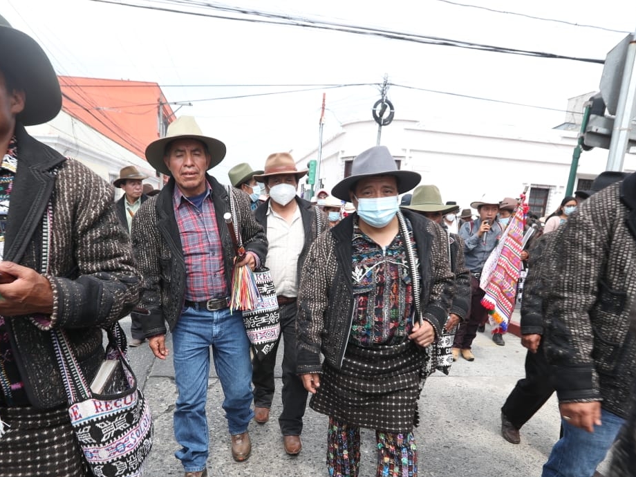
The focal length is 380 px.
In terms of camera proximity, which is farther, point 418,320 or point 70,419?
point 418,320

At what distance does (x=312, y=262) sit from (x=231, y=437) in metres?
1.52

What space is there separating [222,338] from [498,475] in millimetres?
2048

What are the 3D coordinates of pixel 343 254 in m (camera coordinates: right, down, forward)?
(0.13, 0.09, 2.13)

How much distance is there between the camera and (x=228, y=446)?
2.72 metres

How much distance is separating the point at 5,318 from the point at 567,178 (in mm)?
18428

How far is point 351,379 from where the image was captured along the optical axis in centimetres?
212

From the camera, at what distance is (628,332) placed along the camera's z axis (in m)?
1.75

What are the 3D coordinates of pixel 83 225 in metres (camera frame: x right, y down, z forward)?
(-0.78, -0.04, 1.18)

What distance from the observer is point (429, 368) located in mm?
2314

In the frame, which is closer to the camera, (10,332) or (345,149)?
(10,332)

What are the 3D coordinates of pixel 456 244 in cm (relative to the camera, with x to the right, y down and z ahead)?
(92, 4, 269)

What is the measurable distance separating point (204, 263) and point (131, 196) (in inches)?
143

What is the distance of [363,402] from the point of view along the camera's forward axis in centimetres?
210

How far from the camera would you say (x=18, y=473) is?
1.13 metres

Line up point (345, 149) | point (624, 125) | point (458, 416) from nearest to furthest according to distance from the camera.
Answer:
point (458, 416)
point (624, 125)
point (345, 149)

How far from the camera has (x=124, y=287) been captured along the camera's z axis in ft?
4.10

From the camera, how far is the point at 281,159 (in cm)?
365

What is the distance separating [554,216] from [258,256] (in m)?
4.87

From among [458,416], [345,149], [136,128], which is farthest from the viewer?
[136,128]

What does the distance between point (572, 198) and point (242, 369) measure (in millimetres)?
4897

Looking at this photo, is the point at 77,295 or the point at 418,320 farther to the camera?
the point at 418,320

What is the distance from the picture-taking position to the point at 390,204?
2.16 metres
